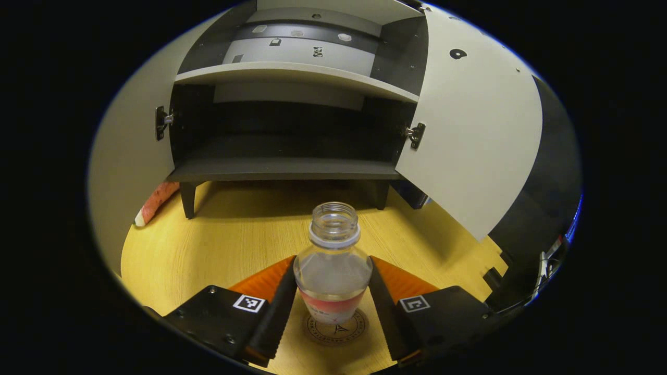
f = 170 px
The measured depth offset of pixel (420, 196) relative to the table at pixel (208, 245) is 7 inches.
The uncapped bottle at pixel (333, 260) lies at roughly 4 inches from the camera.
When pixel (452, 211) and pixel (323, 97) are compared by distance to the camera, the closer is pixel (452, 211).
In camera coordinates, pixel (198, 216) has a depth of 11 inches.
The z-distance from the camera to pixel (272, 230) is 11 inches.
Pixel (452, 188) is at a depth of 9 inches.
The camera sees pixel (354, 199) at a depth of 16 inches.
